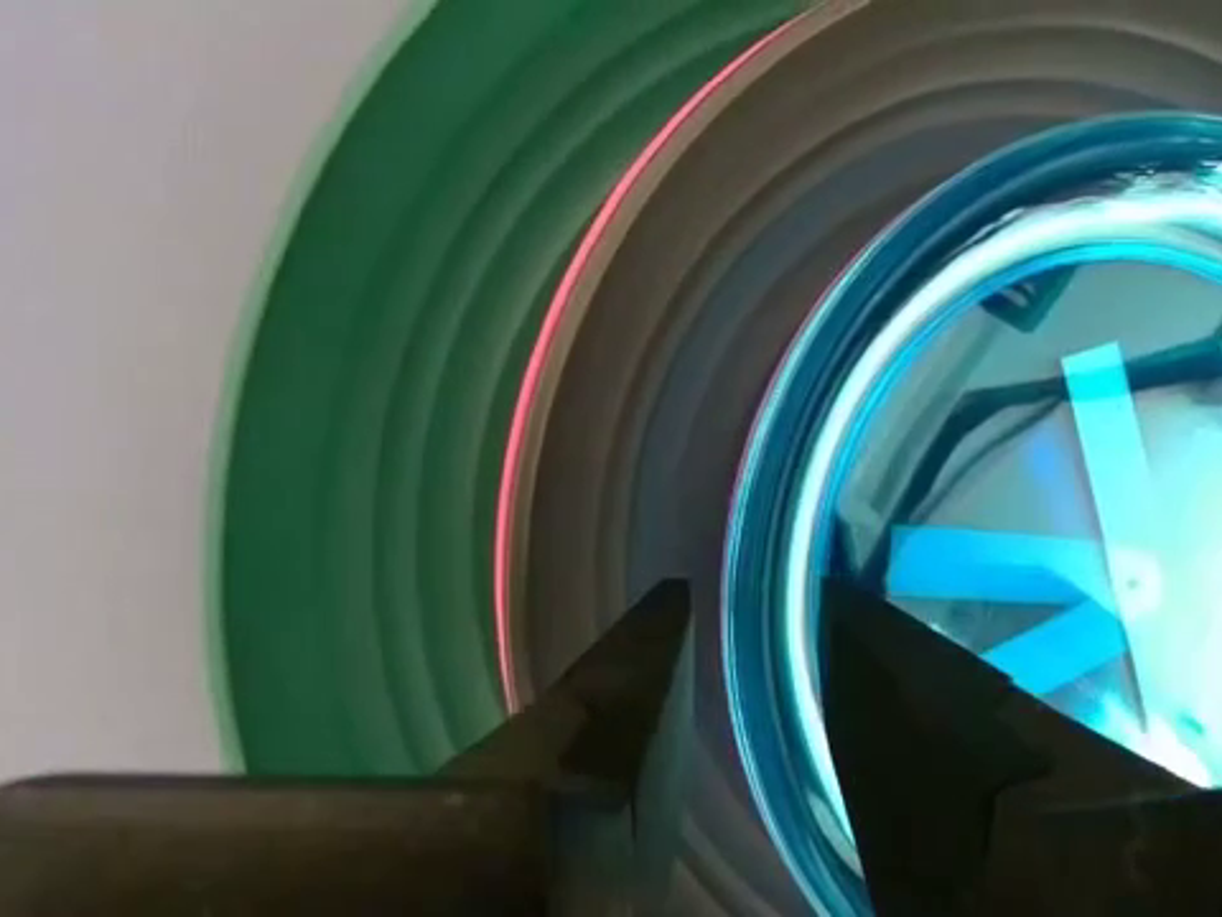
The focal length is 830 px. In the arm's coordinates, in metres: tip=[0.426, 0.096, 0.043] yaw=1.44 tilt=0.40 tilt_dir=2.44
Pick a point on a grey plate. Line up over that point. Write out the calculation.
Grey plate: at (655, 360)
Spot straight below the gripper: (716, 590)
Gap right in the picture ≈ -0.010 m
Gap up in the picture ≈ 0.034 m
Picture right, in the arm's axes = (cos(yaw), sin(yaw)) = (cos(1.44), sin(1.44)) = (0.130, 0.991)
Picture up, in the arm's axes = (-sin(yaw), cos(yaw)) = (-0.991, 0.130)
Move = gap right × picture right + gap up × picture up = -0.010 × (0.130, 0.991) + 0.034 × (-0.991, 0.130) = (-0.035, -0.005) m
Goal = tip + move = (0.426, 0.096) + (-0.035, -0.005) = (0.391, 0.091) m
Length of the move = √((-0.035)² + (-0.005)²) = 0.035 m
Lined up before moving (within 0.02 m)? 0.035 ≥ 0.02, so no
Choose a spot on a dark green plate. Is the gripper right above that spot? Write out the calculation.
Dark green plate: at (339, 513)
Spot straight below the gripper: (716, 590)
Gap right in the picture ≈ -0.055 m
Gap up in the picture ≈ 0.012 m
Picture right, in the arm's axes = (cos(yaw), sin(yaw)) = (cos(1.44), sin(1.44)) = (0.130, 0.991)
Picture up, in the arm's axes = (-sin(yaw), cos(yaw)) = (-0.991, 0.130)
Move = gap right × picture right + gap up × picture up = -0.055 × (0.130, 0.991) + 0.012 × (-0.991, 0.130) = (-0.019, -0.053) m
Goal = tip + move = (0.426, 0.096) + (-0.019, -0.053) = (0.407, 0.043) m
Length of the move = √((-0.019)² + (-0.053)²) = 0.056 m
Lined up (within 0.02 m)? 0.056 ≥ 0.02, so no
